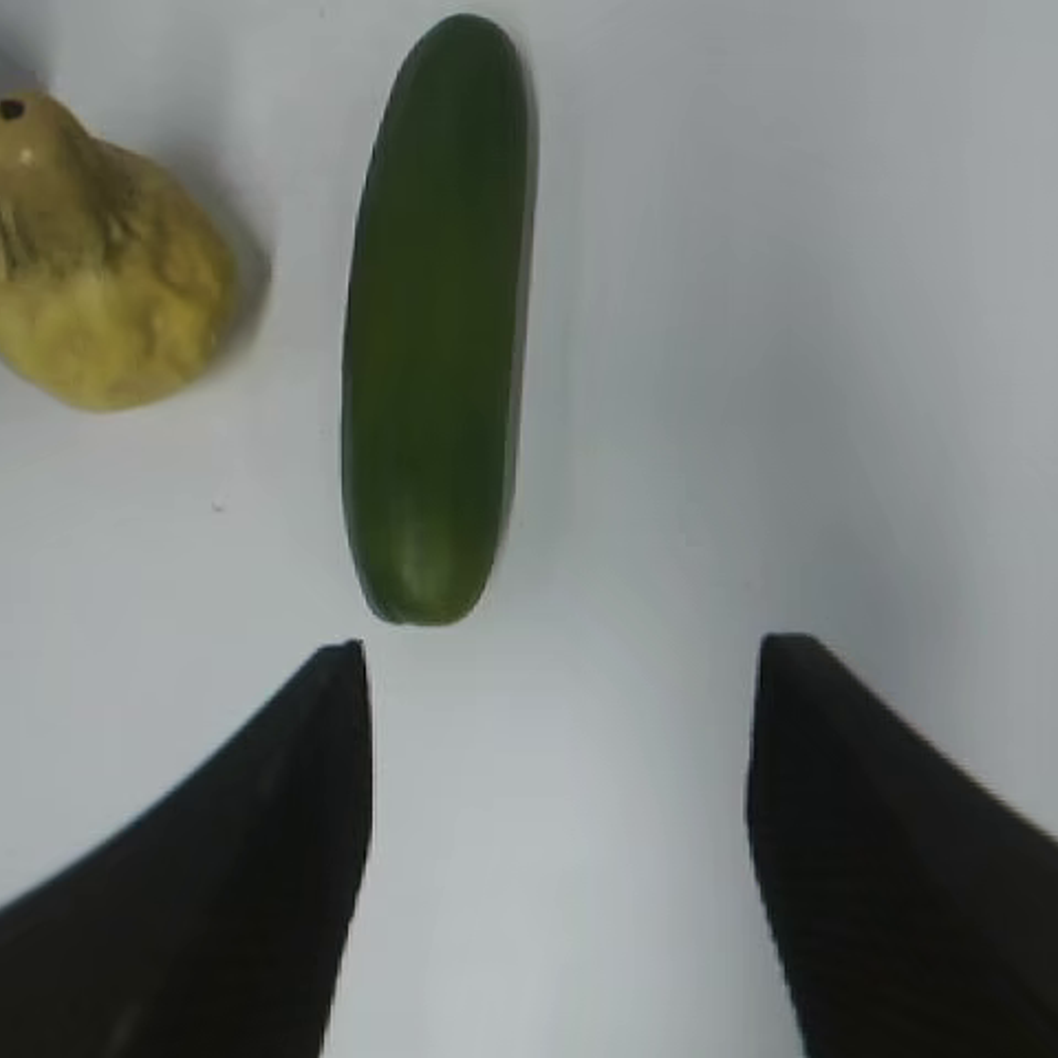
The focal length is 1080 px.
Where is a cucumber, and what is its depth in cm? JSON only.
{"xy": [435, 320], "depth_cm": 29.1}
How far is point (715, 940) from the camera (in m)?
0.297
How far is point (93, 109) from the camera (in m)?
0.350
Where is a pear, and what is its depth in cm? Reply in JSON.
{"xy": [98, 265], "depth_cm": 27.5}
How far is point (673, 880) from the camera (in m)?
0.300
